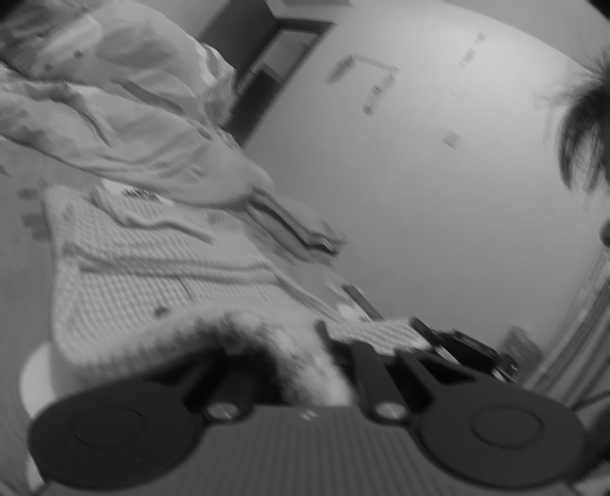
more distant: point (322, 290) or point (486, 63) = point (486, 63)
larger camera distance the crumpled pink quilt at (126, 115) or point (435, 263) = point (435, 263)
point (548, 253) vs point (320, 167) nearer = point (548, 253)
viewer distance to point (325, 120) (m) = 1.87
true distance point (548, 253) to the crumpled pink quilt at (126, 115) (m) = 1.90
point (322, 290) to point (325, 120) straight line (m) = 1.59
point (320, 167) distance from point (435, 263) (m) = 0.98
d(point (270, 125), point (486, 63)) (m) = 1.76
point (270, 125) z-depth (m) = 2.13
